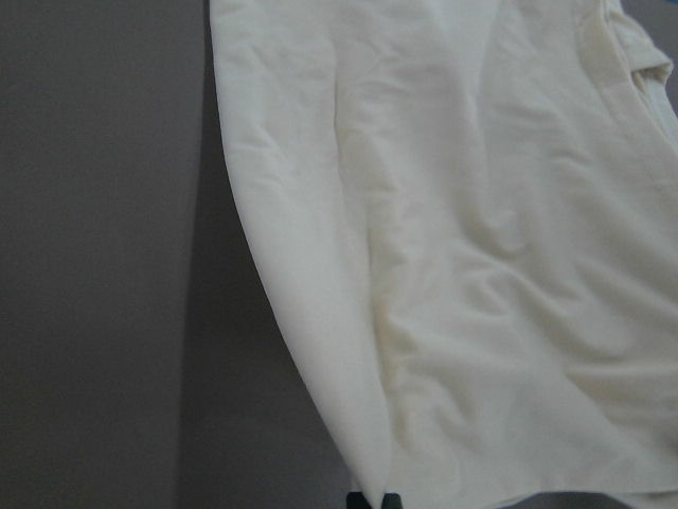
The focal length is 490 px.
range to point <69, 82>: 10.0in
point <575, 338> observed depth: 10.6in
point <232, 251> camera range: 10.3in
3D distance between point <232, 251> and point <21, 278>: 3.9in
